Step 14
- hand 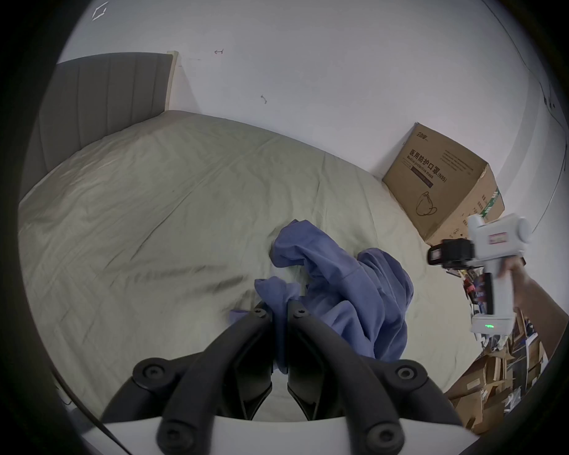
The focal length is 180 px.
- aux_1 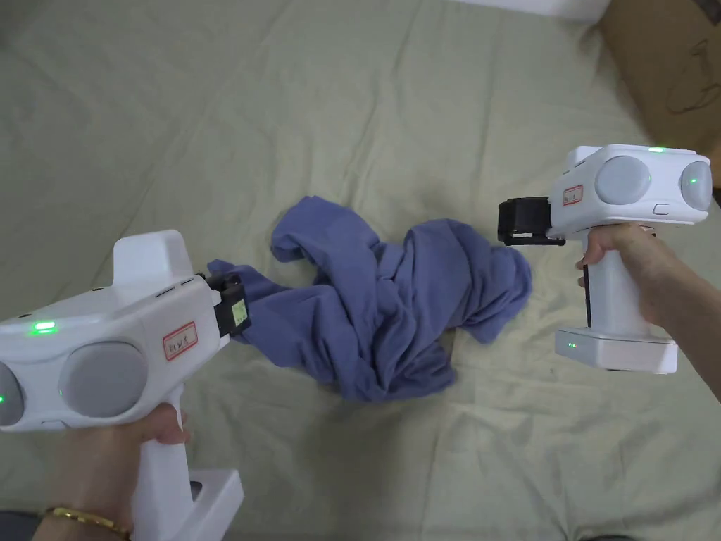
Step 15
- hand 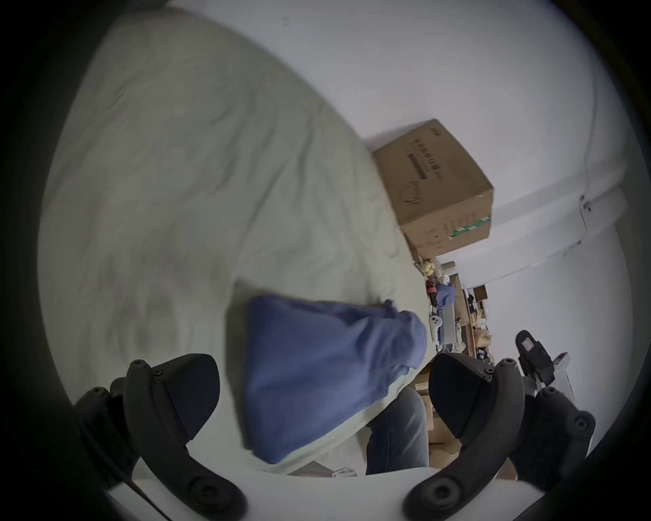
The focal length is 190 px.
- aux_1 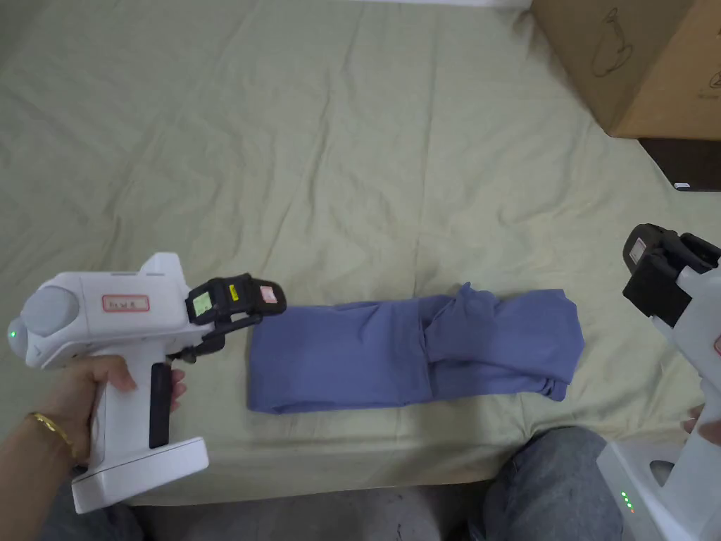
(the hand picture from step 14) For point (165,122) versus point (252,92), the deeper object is point (252,92).
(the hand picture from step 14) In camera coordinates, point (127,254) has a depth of 19.4 cm.
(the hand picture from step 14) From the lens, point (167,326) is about 16.3 cm away.
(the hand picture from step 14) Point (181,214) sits 28.9 cm from the camera.
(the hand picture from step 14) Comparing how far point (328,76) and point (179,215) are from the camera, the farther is point (328,76).
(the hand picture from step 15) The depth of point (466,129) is 84.6 cm.
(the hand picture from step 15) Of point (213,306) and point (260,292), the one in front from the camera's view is point (213,306).
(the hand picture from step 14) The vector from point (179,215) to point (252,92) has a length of 86.6 cm.
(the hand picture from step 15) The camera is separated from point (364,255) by 39.4 cm.
